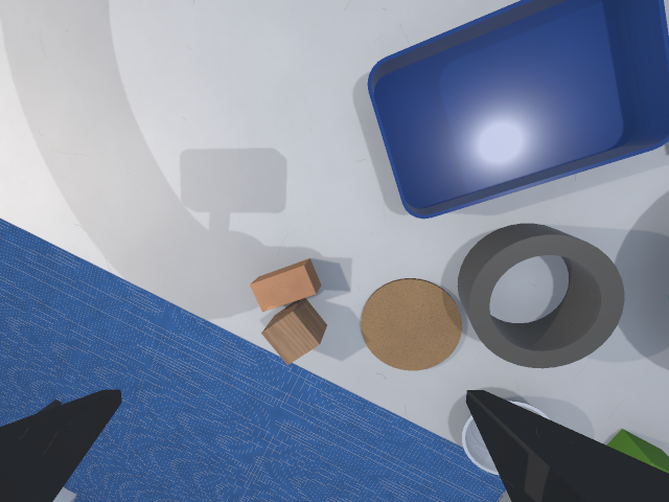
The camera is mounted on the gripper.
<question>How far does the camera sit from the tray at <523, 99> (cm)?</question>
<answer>26.8cm</answer>
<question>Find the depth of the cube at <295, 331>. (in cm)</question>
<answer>30.7cm</answer>
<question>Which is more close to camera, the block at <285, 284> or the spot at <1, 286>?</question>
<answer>The block at <285, 284></answer>
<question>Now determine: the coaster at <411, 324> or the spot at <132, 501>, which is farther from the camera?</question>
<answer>The spot at <132, 501></answer>
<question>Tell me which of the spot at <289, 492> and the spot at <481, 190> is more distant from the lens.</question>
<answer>The spot at <289, 492></answer>
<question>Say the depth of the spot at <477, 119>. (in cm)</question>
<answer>27.6cm</answer>
